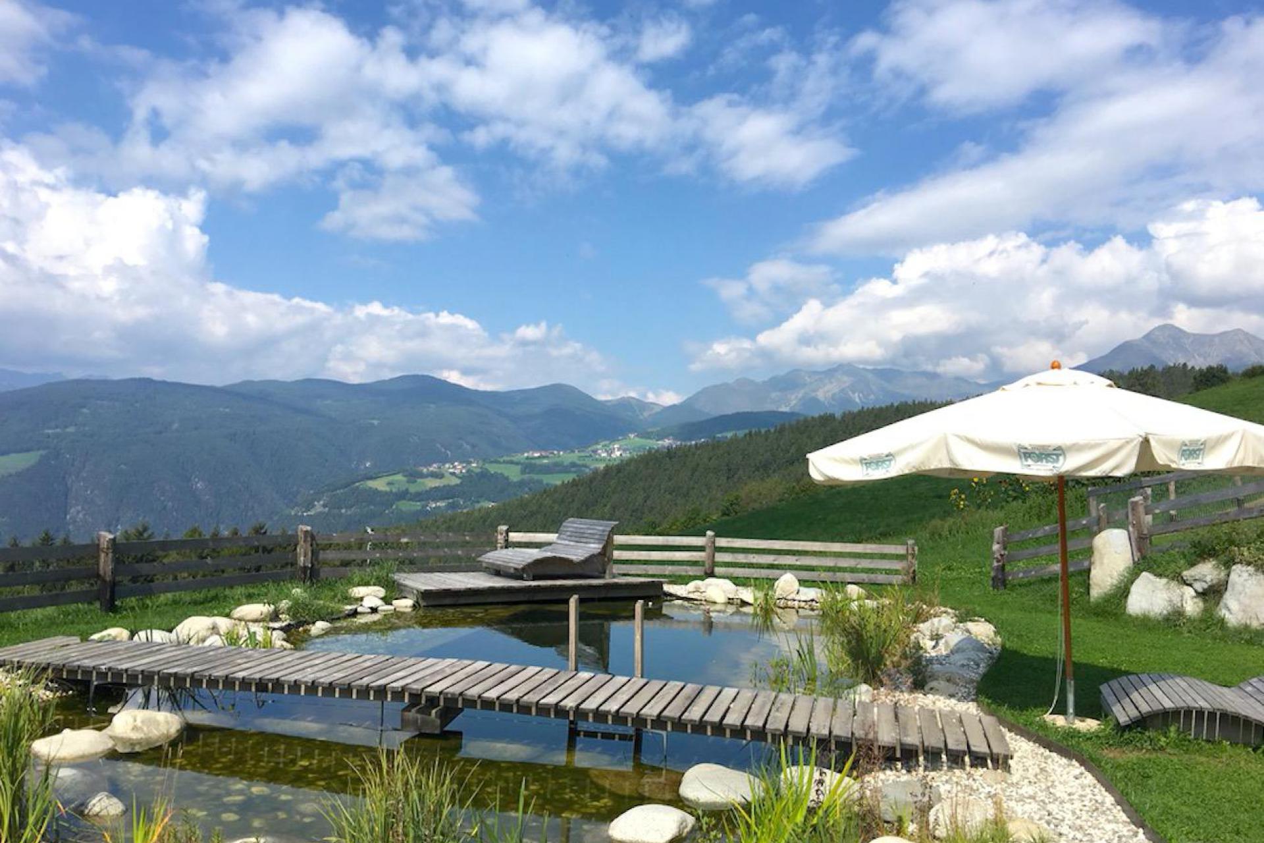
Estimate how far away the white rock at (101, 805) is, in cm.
536.7
